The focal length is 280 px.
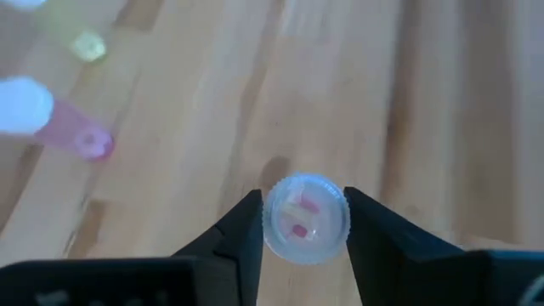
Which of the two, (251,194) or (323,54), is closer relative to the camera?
(251,194)

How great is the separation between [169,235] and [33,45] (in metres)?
0.179

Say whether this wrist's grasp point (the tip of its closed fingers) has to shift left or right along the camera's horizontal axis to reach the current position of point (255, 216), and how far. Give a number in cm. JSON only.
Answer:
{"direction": "left", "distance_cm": 1.7}

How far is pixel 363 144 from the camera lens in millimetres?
181

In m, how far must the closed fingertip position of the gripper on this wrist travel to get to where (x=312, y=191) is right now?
0.019

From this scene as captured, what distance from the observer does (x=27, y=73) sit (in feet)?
0.647

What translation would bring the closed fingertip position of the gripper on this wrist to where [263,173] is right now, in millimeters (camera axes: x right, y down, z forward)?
(-20, -6, 66)

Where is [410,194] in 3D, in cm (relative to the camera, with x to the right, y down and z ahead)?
(8.3, 2.5, 17.2)

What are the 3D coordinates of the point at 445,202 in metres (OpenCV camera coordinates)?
(0.104, 0.030, 0.170)

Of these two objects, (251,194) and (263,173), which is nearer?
(251,194)

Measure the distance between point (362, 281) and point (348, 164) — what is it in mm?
102

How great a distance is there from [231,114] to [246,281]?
0.132 metres

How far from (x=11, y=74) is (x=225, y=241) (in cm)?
23.5

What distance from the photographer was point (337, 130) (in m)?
0.184

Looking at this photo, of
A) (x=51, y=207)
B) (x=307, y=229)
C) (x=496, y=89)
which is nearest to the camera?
(x=307, y=229)

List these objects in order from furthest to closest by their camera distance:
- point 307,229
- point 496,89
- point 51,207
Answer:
point 496,89
point 51,207
point 307,229

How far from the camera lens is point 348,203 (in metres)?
0.093

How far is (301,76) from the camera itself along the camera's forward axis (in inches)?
7.69

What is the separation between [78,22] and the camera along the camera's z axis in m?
0.202

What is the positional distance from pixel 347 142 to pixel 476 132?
8.7 centimetres

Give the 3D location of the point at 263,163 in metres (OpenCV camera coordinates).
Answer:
(-0.009, 0.006, 0.178)

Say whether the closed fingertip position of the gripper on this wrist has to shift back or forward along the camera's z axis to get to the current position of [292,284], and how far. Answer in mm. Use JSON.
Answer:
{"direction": "forward", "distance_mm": 48}

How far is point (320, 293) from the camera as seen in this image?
15.6 cm

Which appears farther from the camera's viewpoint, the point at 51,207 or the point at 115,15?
the point at 115,15

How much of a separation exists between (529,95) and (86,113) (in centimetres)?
30.6

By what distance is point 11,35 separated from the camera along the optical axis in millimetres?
206

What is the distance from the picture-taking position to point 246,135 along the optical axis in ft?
0.601
